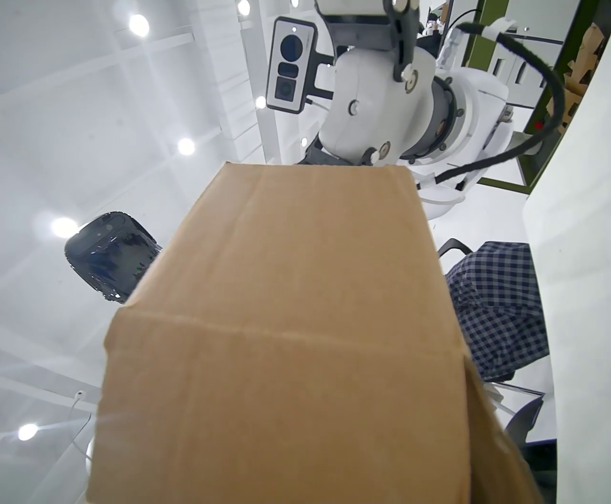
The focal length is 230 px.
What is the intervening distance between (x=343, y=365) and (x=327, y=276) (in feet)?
0.077

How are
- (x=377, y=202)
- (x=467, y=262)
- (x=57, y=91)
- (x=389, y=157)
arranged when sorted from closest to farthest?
(x=377, y=202) → (x=389, y=157) → (x=467, y=262) → (x=57, y=91)

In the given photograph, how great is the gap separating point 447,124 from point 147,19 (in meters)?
4.674

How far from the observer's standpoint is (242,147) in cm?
445.0

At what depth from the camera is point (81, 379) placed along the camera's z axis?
3.107 meters

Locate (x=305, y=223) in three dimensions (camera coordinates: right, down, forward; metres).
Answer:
(0.002, -0.006, 0.078)

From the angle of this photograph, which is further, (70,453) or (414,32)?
(70,453)

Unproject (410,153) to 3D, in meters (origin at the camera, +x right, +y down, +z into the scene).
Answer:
(0.085, -0.065, 0.166)

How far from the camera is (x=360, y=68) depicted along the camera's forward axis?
112mm

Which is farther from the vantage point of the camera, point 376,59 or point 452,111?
point 452,111

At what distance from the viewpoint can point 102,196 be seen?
310.2 centimetres

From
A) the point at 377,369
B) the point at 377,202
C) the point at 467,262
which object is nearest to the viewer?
the point at 377,369

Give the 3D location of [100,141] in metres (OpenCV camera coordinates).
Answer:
(-2.671, -1.344, 2.938)

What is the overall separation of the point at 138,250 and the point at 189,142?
4.080m

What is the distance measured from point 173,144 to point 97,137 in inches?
40.52

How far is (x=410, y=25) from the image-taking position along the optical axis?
86 millimetres

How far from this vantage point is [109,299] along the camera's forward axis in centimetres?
44.6

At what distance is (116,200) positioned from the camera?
3.233 m

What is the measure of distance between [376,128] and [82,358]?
15.366 ft

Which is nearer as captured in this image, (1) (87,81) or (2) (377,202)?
(2) (377,202)

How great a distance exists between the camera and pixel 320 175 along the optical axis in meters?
0.096

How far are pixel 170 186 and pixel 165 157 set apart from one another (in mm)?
460

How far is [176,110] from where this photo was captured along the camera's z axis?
357.7cm
